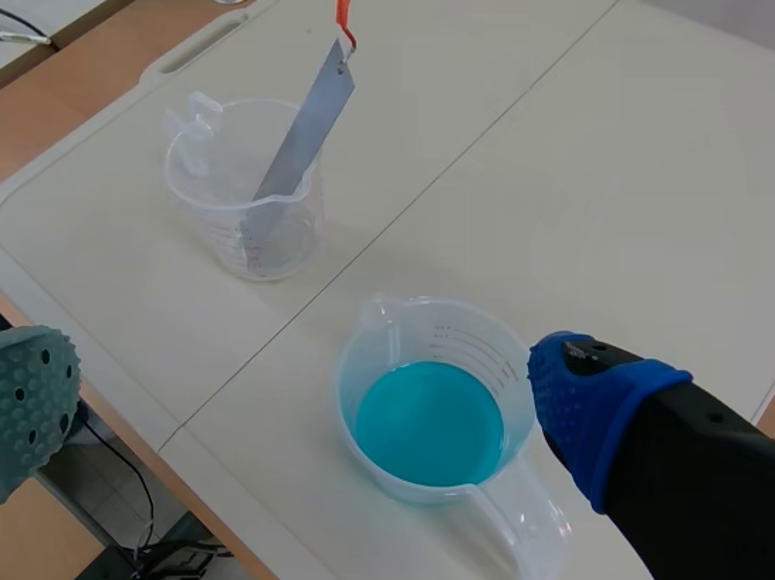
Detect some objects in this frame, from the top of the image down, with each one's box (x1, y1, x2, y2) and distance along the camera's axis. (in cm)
- metal strip: [241, 40, 355, 242], 29.6 cm
- measuring jug: [165, 92, 324, 279], 36.5 cm
- blue liquid: [355, 362, 504, 486], 31.7 cm

